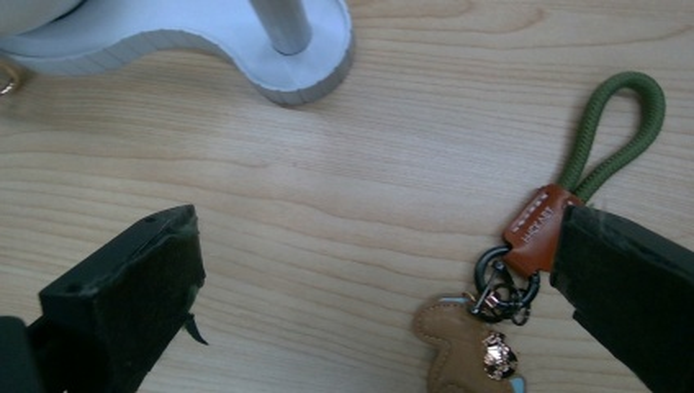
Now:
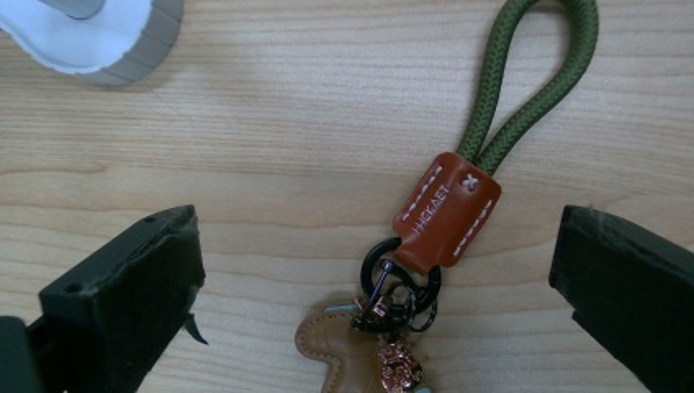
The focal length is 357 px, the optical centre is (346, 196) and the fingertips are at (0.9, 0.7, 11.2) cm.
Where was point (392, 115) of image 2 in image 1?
[505, 154]
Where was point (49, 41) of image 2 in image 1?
[258, 66]
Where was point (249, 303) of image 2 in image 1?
[371, 290]
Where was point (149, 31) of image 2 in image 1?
[339, 69]
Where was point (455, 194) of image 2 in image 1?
[559, 215]
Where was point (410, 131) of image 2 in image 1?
[518, 167]
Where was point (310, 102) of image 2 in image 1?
[442, 136]
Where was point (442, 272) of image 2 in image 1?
[541, 277]
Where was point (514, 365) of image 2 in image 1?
[593, 368]
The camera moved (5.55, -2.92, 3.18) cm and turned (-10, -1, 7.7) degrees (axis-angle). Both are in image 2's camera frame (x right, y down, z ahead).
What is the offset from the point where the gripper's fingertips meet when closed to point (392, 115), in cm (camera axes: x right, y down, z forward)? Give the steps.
Same point in image 1: (505, 154)
Lens distortion: small
Without the rotation = (505, 154) rotated by (10, 1, -7.7) degrees = (508, 66)
Shift in x = 508 - 392 = 116 px
Pixels from centre = 508 - 346 = 162 px
Depth = (focal length * move right - pixels from centre * move ahead) / shift = (357 * 5.55 - 162 * 3.18) / 116 = (1981.35 - 515.16) / 116 = 1466.19 / 116 = 12.6 cm
Right of the camera = (x - centre x) * depth / focal length = (392 - 346) * 12.6 / 357 = 1.6 cm
Down from the camera = (y - centre y) * depth / focal length = (115 - 196) * 12.6 / 357 = -2.9 cm
From the fingertips = (right, down, depth) - fingertips = (1.6, -2.9, 12.6) - (0.9, 0.7, 11.2) = (0.7, -3.6, 1.4) cm
Between the fingers? no
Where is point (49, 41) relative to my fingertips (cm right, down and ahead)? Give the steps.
Same point in image 1: (258, 66)
Lens distortion: small
Without the rotation = (258, 66) rotated by (10, 1, -7.7) degrees = (235, 5)
Shift in x = 235 - 49 = 186 px
Pixels from centre = 235 - 346 = -111 px
Depth = (focal length * move right - pixels from centre * move ahead) / shift = (357 * 5.55 - (-111) * 3.18) / 186 = (1981.35 - (-352.98)) / 186 = 2334.33 / 186 = 12.6 cm
Right of the camera = (x - centre x) * depth / focal length = (49 - 346) * 12.6 / 357 = -10.5 cm
Down from the camera = (y - centre y) * depth / focal length = (41 - 196) * 12.6 / 357 = -5.5 cm
From the fingertips = (right, down, depth) - fingertips = (-10.5, -5.5, 12.6) - (0.9, 0.7, 11.2) = (-11.4, -6.2, 1.4) cm
Between the fingers? no
